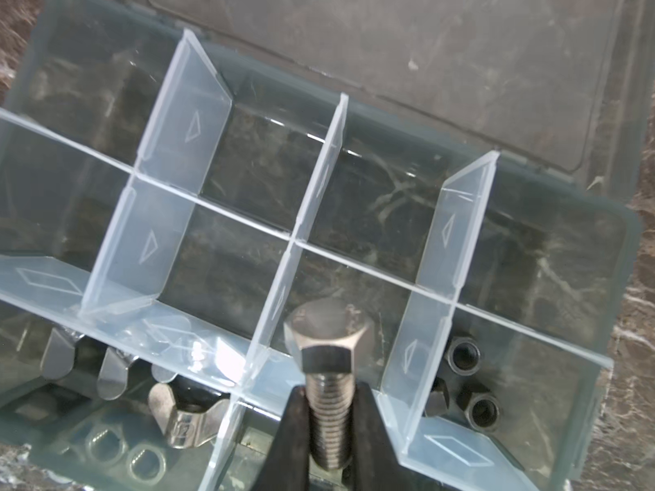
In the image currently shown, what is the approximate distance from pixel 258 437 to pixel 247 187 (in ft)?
0.473

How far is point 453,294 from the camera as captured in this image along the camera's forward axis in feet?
0.376

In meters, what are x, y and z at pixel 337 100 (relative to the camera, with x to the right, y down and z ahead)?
(0.005, -0.064, 0.130)

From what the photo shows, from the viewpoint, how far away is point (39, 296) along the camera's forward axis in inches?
4.86

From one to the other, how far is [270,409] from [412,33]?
0.217 metres

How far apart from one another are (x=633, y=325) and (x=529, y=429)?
9.0 centimetres

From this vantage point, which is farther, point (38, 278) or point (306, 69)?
point (306, 69)

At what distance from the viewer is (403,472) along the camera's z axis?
2.37 inches

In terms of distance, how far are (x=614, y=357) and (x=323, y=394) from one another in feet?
0.671

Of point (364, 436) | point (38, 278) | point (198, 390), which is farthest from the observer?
point (198, 390)

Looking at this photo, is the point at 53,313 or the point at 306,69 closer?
the point at 53,313

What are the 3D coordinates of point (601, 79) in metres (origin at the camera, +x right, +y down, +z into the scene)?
(0.177, -0.100, 0.174)

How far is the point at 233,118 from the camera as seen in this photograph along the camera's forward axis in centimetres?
17.6

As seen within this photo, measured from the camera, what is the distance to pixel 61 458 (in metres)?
0.126

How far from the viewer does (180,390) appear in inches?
6.57

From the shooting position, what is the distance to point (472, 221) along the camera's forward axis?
0.380ft

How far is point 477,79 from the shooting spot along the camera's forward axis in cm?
17.6
